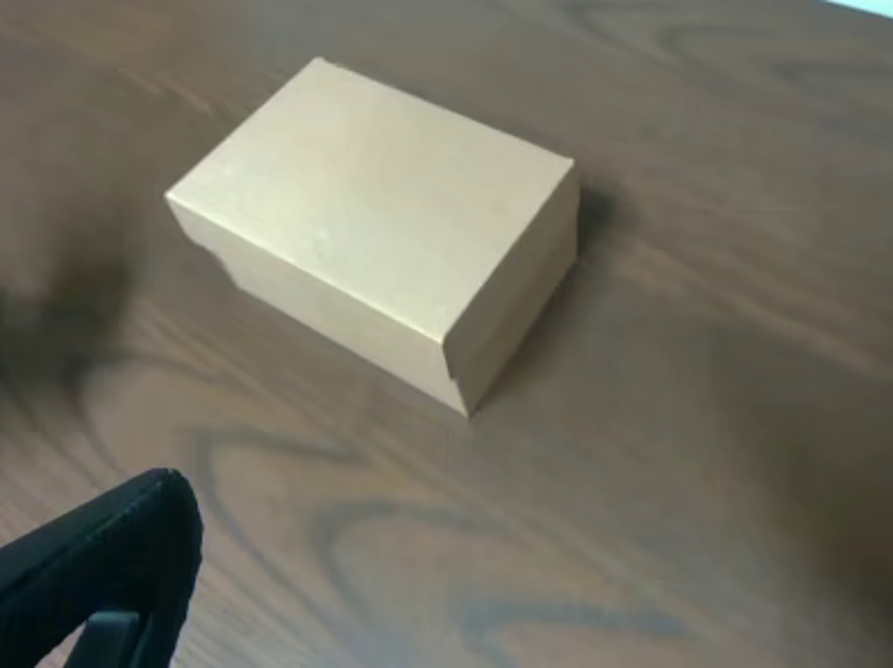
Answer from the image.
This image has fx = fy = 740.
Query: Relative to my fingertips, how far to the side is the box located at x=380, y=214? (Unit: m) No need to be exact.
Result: Left 0.09 meters
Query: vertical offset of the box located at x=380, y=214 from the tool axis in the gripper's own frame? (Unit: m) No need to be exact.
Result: Down 0.07 meters
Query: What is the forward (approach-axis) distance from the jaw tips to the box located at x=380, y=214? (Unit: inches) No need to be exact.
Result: 12 inches
